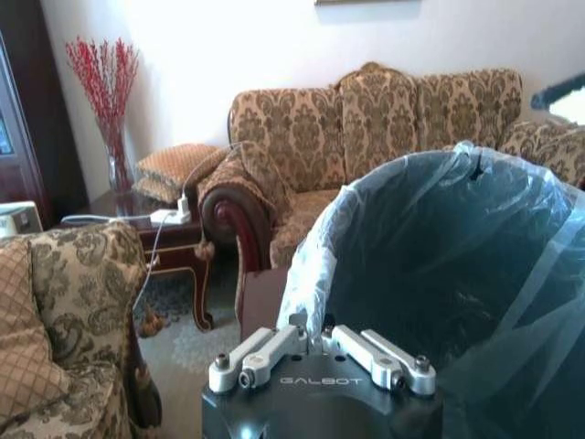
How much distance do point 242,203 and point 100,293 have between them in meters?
0.690

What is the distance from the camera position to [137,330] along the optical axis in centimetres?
112.7

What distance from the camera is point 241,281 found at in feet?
5.092

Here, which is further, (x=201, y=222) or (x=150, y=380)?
(x=201, y=222)

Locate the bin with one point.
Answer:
[439,274]

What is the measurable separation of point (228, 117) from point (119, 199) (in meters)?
0.863

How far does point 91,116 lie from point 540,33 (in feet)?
11.576

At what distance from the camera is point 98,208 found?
1859 mm

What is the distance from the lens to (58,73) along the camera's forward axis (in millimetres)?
2067

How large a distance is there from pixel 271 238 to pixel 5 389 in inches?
41.01

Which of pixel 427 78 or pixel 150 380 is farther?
pixel 427 78

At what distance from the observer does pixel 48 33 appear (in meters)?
2.011

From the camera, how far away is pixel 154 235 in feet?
4.990

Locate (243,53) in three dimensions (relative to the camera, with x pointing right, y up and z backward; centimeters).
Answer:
(-38.6, 92.6, -218.9)

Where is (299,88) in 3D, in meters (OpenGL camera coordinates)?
(0.027, 0.766, -2.288)

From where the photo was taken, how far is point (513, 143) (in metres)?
2.055

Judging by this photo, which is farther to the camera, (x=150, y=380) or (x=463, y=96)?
(x=463, y=96)

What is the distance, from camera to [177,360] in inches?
60.57
